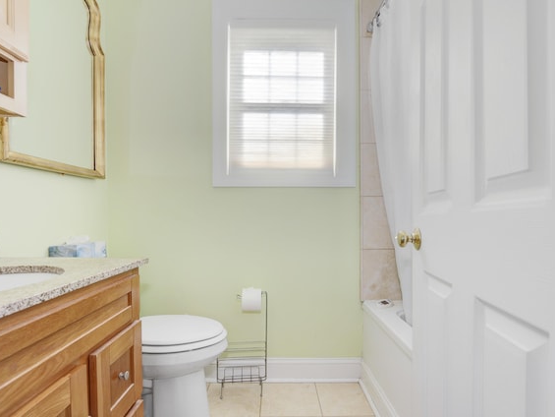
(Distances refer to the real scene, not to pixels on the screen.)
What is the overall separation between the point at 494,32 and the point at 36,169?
1.58 m

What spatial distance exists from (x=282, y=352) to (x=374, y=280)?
2.26 feet

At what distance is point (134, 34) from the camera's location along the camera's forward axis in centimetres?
196

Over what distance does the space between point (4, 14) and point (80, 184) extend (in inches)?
38.2

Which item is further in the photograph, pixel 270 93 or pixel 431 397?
pixel 270 93

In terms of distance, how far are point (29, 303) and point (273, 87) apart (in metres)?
1.72

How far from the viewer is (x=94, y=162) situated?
178 cm

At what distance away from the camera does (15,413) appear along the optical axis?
580mm

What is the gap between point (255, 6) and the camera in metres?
1.98

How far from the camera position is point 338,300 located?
203 cm

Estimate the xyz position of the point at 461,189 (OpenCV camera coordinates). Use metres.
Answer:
(0.40, -0.04, 0.76)

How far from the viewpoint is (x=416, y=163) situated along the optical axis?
100 centimetres

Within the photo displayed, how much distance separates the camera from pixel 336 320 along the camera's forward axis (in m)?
2.03

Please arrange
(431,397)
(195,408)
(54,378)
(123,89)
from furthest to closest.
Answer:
(123,89), (195,408), (431,397), (54,378)

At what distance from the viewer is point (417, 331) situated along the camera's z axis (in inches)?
39.5

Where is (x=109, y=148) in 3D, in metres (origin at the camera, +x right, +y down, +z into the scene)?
(-0.99, -0.35, 1.97)

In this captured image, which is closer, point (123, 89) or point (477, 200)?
point (477, 200)

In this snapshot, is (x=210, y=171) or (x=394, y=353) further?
(x=210, y=171)

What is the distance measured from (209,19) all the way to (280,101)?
628 millimetres

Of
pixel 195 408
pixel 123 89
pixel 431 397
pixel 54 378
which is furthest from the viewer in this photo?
pixel 123 89

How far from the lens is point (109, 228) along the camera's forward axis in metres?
1.96

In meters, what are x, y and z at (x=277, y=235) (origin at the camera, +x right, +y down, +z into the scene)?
(0.00, 0.16, 2.00)

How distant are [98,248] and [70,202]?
0.86ft
